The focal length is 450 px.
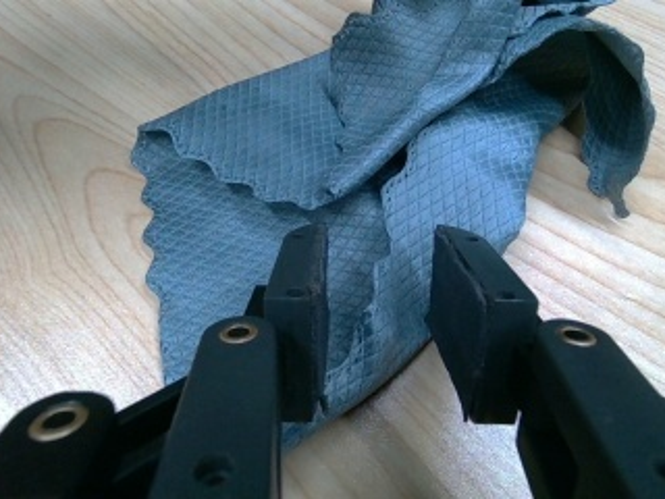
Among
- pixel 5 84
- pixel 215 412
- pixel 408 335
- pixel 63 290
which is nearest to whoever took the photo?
pixel 215 412

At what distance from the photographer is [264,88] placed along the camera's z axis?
13.5 centimetres

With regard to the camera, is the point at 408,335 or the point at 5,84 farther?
the point at 5,84

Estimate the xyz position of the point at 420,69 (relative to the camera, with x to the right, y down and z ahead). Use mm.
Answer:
(23, -47, 117)

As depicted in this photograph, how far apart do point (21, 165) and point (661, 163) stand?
194 millimetres

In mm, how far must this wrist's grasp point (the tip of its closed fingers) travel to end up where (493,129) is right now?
47

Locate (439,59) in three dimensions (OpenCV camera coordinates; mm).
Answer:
(27, -49, 115)

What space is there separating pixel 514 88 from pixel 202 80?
100mm

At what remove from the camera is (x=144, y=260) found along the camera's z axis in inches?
4.61

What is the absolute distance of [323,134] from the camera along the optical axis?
0.418 ft

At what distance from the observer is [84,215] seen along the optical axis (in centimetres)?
12.6

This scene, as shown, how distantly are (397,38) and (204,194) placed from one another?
0.219 feet

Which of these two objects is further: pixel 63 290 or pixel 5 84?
pixel 5 84

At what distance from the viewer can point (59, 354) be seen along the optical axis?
4.17 inches

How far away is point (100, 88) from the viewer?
5.98 inches

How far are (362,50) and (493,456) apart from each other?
108 millimetres

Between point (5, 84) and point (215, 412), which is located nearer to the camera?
point (215, 412)

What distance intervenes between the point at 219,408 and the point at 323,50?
12.6 centimetres

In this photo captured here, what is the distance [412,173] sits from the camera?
4.11 inches

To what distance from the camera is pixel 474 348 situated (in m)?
0.07

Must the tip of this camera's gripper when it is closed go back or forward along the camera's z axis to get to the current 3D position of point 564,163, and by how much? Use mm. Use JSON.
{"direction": "forward", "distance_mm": 25}

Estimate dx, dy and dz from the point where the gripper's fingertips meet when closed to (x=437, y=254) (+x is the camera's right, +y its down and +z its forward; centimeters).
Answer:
(0.8, -0.5, -2.6)

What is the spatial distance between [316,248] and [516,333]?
3.7 cm

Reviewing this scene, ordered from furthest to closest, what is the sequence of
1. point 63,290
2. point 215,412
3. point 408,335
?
point 63,290
point 408,335
point 215,412

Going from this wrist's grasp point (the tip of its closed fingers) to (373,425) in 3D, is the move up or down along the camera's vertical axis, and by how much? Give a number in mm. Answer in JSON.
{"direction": "down", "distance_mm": 32}

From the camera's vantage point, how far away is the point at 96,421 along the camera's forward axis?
0.182ft

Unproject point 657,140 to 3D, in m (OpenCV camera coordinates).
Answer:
(0.105, -0.035, 0.142)
